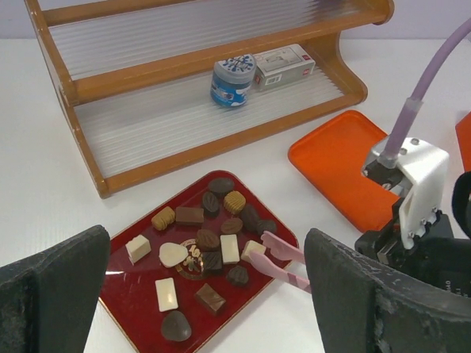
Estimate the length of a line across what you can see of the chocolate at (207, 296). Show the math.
True size ≈ 3.5 cm
Edge pixels: (199, 289), (221, 309)
Size in pixels = √((221 - 199)² + (309 - 289)²) = 30 px
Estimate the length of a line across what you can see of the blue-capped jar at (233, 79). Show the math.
True size ≈ 6.0 cm
Edge pixels: (212, 76), (250, 82)
Size in pixels = √((250 - 212)² + (82 - 76)²) = 38 px
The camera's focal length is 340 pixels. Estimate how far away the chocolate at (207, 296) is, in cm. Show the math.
Distance = focal length · true size / size in pixels = 340 · 3.5 / 30 = 39.7 cm
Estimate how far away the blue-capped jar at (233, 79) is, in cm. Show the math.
Distance = focal length · true size / size in pixels = 340 · 6.0 / 38 = 53.7 cm
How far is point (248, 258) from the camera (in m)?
0.44
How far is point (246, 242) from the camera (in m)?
0.46
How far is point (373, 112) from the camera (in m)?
0.63
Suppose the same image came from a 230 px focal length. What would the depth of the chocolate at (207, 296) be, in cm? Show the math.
Distance = focal length · true size / size in pixels = 230 · 3.5 / 30 = 26.8 cm
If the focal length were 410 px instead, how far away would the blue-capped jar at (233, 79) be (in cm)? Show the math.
Distance = focal length · true size / size in pixels = 410 · 6.0 / 38 = 64.7 cm
